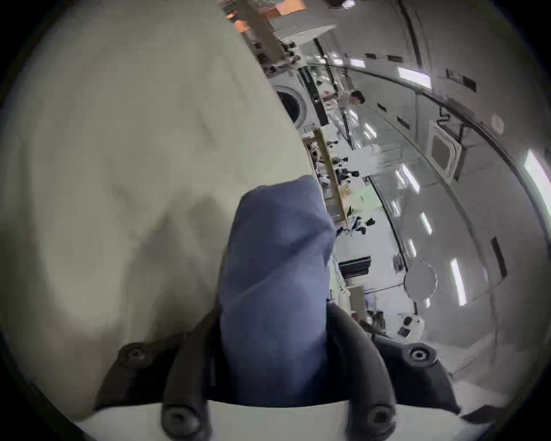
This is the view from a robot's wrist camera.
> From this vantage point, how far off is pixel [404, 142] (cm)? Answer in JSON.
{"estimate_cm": 499}
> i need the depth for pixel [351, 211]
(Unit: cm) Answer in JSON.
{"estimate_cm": 408}
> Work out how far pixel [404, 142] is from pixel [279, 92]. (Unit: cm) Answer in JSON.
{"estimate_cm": 709}
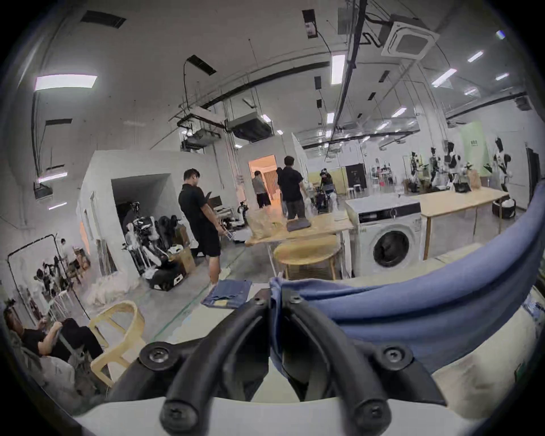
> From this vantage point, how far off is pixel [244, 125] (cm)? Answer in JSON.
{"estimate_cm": 453}
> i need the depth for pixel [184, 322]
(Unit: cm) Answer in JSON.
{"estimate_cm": 68}
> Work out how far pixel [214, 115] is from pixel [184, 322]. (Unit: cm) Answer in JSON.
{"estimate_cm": 445}
